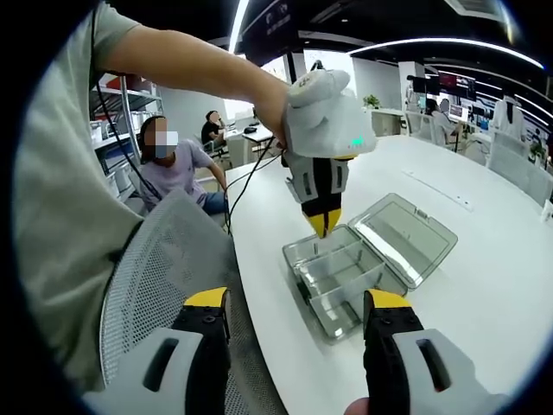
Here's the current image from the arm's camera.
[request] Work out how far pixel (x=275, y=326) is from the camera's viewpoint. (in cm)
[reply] approximately 21.4 cm
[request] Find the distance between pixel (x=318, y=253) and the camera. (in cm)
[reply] approximately 31.1 cm
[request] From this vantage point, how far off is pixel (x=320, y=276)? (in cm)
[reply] approximately 26.6 cm
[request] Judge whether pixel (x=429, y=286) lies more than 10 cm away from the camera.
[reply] yes
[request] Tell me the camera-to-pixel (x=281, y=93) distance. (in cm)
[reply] approximately 17.1 cm
